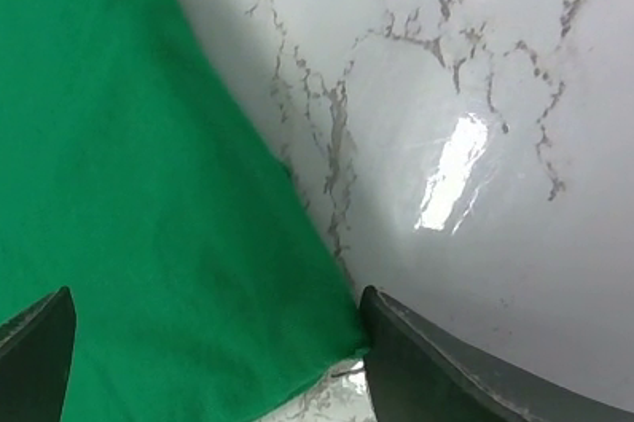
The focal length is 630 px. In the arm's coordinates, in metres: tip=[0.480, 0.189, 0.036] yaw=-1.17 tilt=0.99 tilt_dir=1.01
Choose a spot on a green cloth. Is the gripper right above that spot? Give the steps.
Green cloth: pixel (88, 158)
Where the gripper would land: (251, 299)
Gap right in the image: about -0.065 m
Gap up in the image: about 0.036 m
Image right, in the arm's axes = (cos(yaw), sin(yaw)) = (cos(-1.17), sin(-1.17)) = (0.390, -0.921)
Image up, in the arm's axes = (-sin(yaw), cos(yaw)) = (0.921, 0.390)
Move = gap right * image right + gap up * image up = -0.065 * (0.390, -0.921) + 0.036 * (0.921, 0.390) = (0.008, 0.074) m
New position = tip + move = (0.480, 0.189) + (0.008, 0.074) = (0.488, 0.263) m
Length of the move = sqrt(0.008^2 + 0.074^2) = 0.074 m
Lined up (within 0.02 m)? 0.074 >= 0.02, so no
